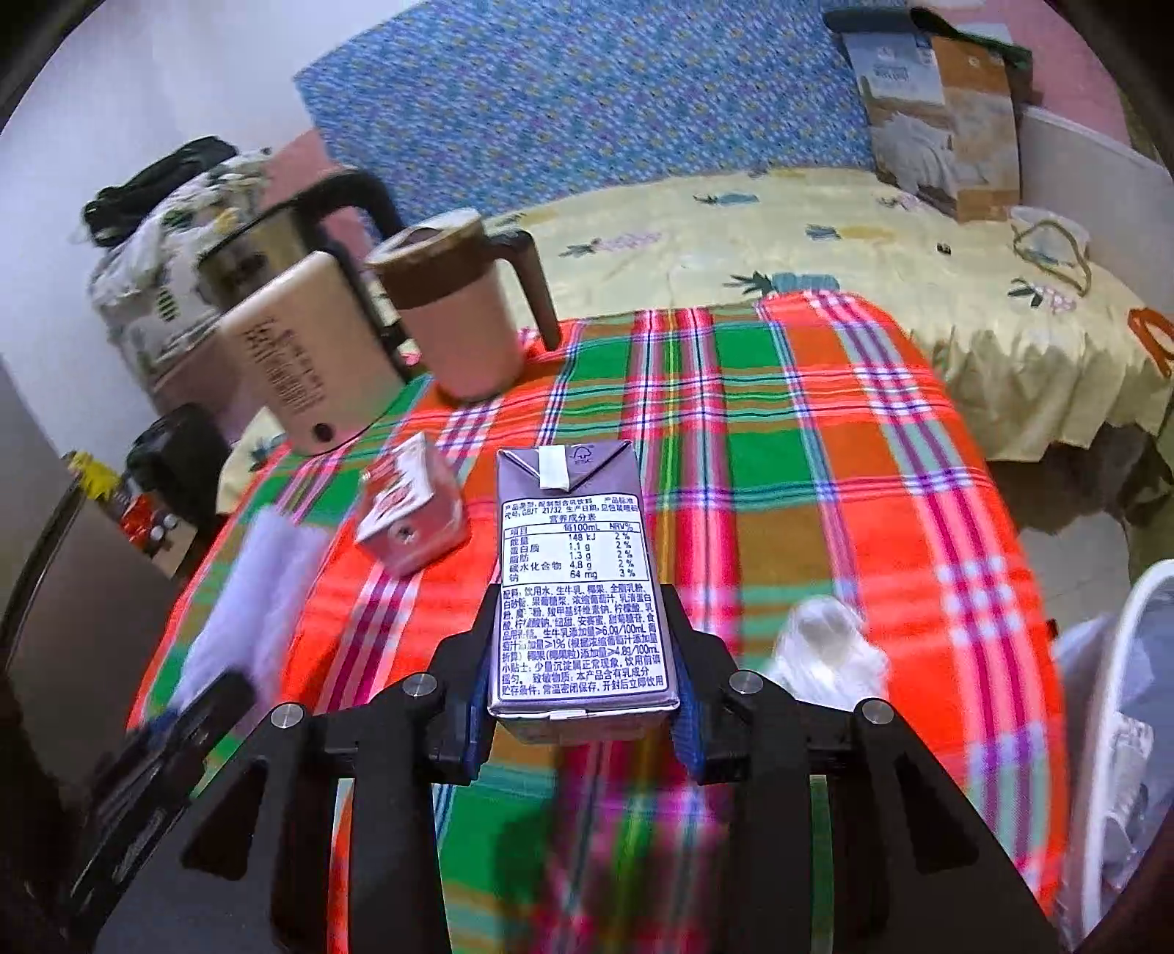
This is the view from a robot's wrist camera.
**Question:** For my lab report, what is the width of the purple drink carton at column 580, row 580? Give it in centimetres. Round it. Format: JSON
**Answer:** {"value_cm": 3}

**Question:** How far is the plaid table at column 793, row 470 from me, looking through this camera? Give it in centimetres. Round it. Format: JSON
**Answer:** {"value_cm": 21}

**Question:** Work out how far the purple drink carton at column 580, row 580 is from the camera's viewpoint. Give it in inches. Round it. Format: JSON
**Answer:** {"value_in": 4}

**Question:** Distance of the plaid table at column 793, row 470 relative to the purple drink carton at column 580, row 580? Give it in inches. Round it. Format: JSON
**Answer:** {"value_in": 7}

